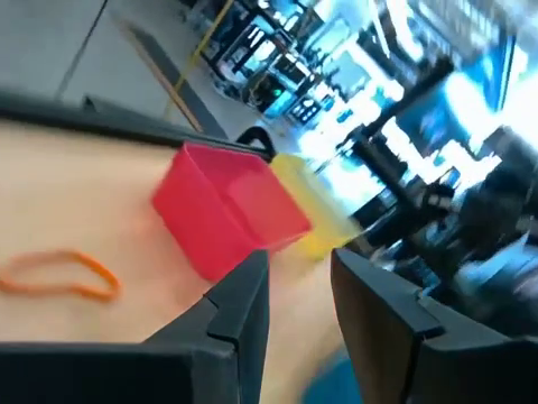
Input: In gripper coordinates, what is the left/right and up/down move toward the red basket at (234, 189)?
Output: left 5.3 cm, down 9.6 cm
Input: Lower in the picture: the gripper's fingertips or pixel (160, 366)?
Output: pixel (160, 366)
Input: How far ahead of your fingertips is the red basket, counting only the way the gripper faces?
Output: 38.9 cm
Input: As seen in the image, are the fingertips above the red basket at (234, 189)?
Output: no
